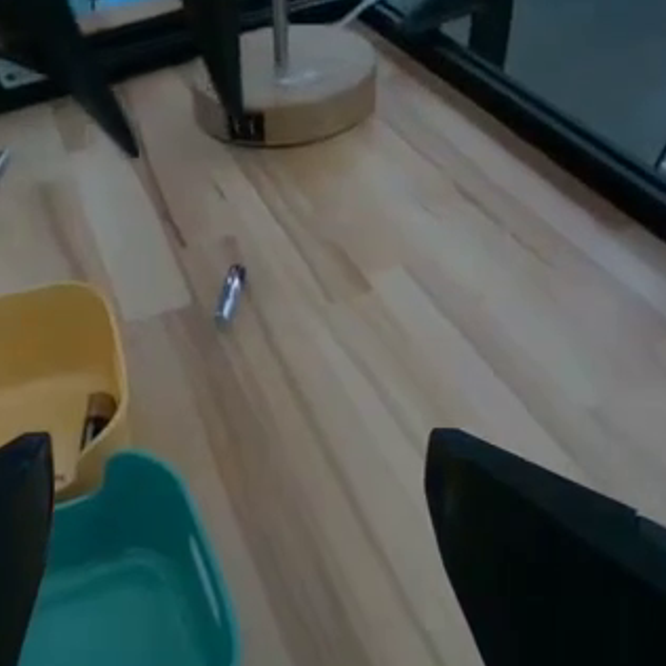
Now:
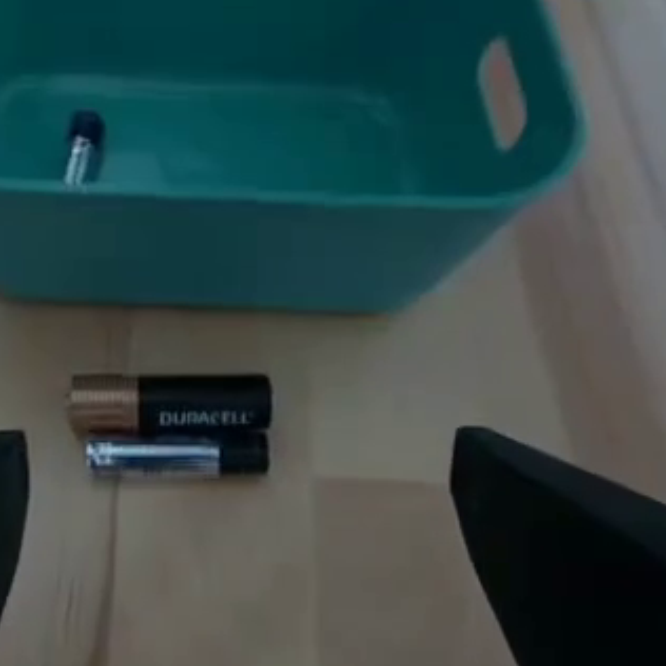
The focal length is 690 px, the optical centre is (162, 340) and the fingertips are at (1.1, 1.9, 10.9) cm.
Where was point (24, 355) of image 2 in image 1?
out of view
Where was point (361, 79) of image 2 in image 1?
[132, 543]
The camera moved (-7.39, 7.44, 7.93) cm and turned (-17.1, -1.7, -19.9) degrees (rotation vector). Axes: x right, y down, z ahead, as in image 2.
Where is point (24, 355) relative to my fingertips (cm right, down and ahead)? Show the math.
Match in image 1: out of view, so can't triangulate
Depth ≈ 18.1 cm
Right of the camera = (x − centre x) × depth ÷ focal length = (24 − 162) × 18.1 ÷ 690 = -3.6 cm
Down from the camera = (y − centre y) × depth ÷ focal length = (355 − 340) × 18.1 ÷ 690 = 0.4 cm
Offset = (right, down, depth) − fingertips = (-3.6, 0.4, 18.1) − (1.1, 1.9, 10.9) = (-4.7, -1.5, 7.2) cm
Is that point where the fingertips would close? no
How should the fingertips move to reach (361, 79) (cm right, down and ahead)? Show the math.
Match in image 1: (132, 543)
Lens distortion: small
Corrected for the turn = (132, 543) rotated by (17.1, 1.7, 19.9) degrees = (123, 318)
Shift in y = 318 − 79 = 239 px
Pixels from centre = 318 − 340 = -22 px
Depth = (focal length × move down − pixels from centre × move ahead) ÷ shift = (690 × 7.44 − (-22) × 7.93) ÷ 239 = (5133.6 − (-174.46)) ÷ 239 = 5308.06 ÷ 239 = 22.2 cm
Right of the camera = (x − centre x) × depth ÷ focal length = (361 − 162) × 22.2 ÷ 690 = 6.4 cm
Down from the camera = (y − centre y) × depth ÷ focal length = (79 − 340) × 22.2 ÷ 690 = -8.4 cm
Offset = (right, down, depth) − fingertips = (6.4, -8.4, 22.2) − (1.1, 1.9, 10.9) = (5.3, -10.3, 11.3) cm
Is that point where the fingertips would close? no
